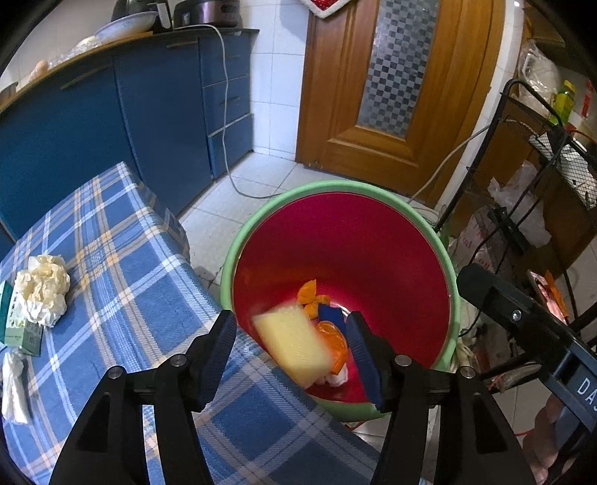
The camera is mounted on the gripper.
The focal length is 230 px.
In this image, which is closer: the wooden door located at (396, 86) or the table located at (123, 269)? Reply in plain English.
The table.
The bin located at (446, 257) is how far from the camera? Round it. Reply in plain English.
That's 21 cm.
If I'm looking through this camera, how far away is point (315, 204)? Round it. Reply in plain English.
About 27 cm from the camera.
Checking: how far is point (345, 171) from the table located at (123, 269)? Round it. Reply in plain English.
Close to 117 cm.
